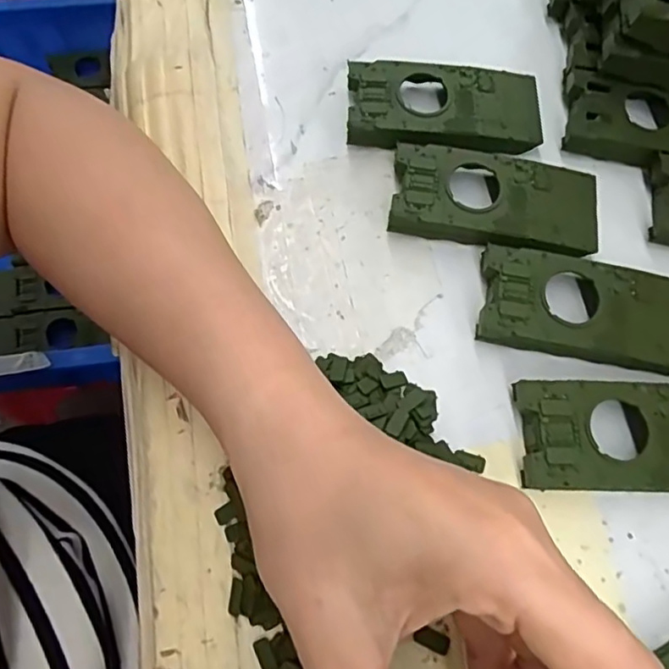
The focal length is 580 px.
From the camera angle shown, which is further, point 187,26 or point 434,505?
point 187,26

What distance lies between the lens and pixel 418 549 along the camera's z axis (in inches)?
5.96

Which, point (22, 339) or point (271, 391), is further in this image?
point (22, 339)

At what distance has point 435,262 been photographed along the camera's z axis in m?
0.296

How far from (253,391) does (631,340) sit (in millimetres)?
183

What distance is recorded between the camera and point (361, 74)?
0.305m

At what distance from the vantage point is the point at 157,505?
259mm

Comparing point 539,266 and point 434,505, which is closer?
point 434,505

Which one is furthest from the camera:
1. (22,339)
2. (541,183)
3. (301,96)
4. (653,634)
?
(22,339)

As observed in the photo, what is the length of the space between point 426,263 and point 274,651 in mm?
187

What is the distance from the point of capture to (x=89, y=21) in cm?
54.5

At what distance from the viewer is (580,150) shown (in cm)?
30.9

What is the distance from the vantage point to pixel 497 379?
28.0 centimetres

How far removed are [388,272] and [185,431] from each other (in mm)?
125

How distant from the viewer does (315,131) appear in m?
0.318

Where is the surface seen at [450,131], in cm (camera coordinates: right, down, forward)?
(6.1, -10.8, 30.0)

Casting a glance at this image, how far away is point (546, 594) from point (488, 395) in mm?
141

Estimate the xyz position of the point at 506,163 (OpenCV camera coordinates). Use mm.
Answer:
(89, -89, 295)

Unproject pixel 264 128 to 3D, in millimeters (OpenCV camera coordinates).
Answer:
(-39, -117, 317)

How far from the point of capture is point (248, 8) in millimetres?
341

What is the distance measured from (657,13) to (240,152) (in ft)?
0.709

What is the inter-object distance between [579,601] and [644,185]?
0.252 metres

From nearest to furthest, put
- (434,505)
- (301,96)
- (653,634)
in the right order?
(434,505), (653,634), (301,96)
